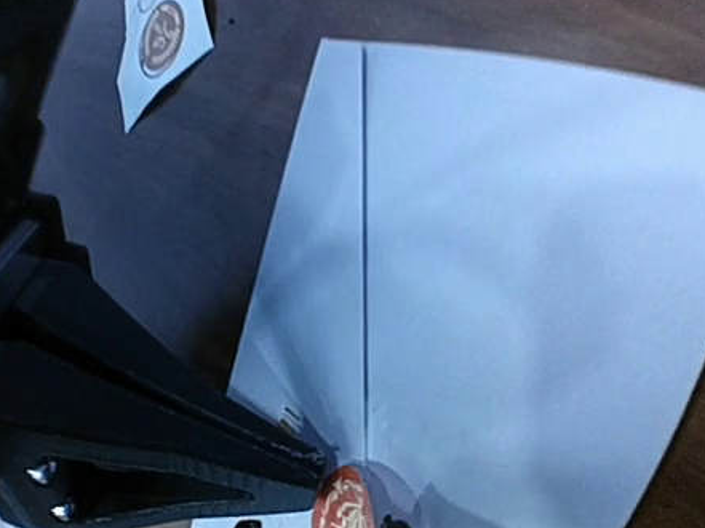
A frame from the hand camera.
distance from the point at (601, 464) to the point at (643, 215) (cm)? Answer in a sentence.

It's about 4.5cm.

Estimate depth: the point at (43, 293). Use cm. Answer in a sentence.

It's about 10.7cm away.

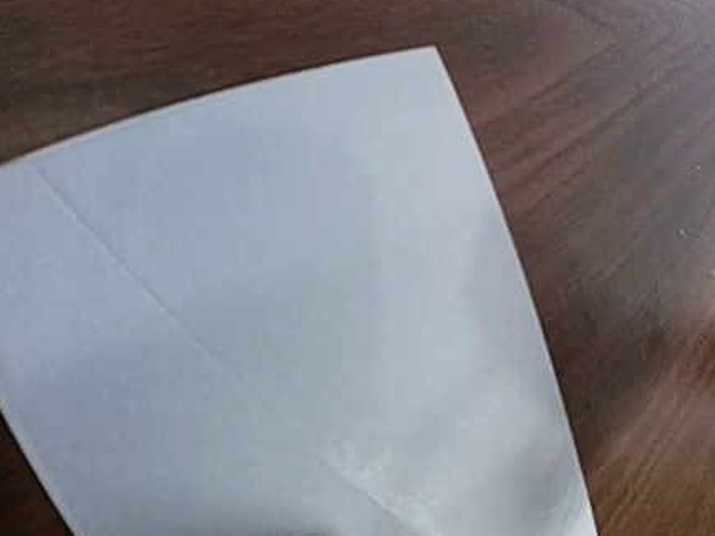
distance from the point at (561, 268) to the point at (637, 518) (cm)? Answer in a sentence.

It's about 10.0cm.

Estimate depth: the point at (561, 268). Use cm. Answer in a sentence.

It's about 14.6cm away.

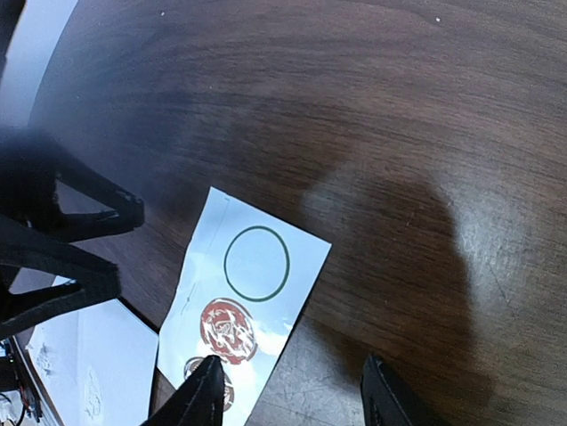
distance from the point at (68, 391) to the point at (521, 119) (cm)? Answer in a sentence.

It's about 39.2cm.

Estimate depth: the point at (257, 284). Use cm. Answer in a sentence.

It's about 12.8cm away.

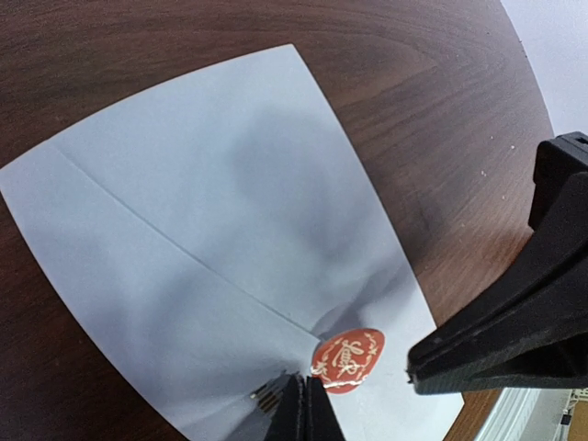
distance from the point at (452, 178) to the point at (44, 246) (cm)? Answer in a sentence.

It's about 19.1cm.

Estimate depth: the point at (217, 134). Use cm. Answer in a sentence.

It's about 9.0cm away.

